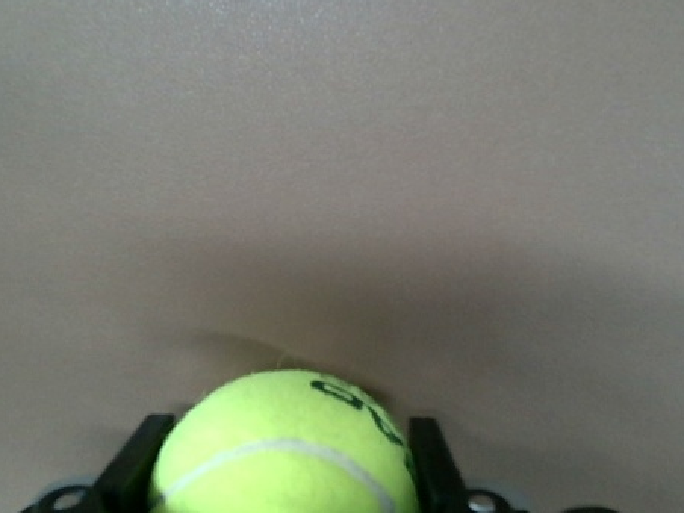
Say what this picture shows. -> The picture shows a ball between the two fingers of a gripper, against a plain surface.
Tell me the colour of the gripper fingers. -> The gripper fingers are black.
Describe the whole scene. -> A tennis ball with a pale curved seam and dark printed lettering sits between two black gripper fingers at the bottom of the view. Behind it is a plain, smooth greyish-beige surface with soft shadows around the ball. Nothing else is in view.
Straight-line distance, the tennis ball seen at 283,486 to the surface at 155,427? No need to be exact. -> 2 inches
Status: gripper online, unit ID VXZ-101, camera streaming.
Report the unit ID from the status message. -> VXZ-101
